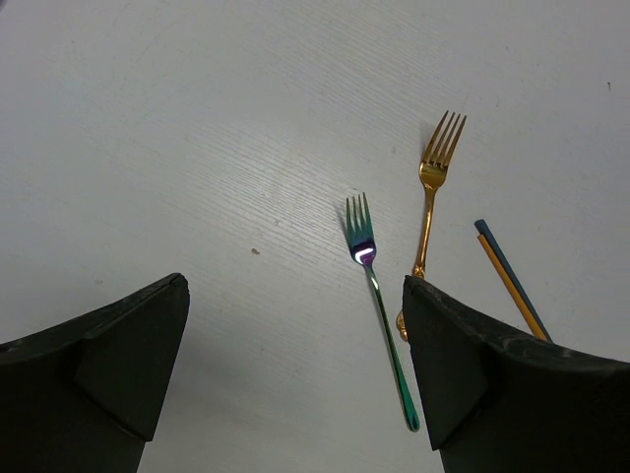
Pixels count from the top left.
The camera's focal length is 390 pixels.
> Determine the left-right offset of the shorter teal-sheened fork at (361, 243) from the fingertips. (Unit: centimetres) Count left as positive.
-5.1
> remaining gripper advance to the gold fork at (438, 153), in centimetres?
20.4
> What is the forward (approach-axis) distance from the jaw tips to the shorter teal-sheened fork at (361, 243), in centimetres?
12.6
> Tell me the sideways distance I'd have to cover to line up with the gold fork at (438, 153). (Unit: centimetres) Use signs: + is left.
-12.4
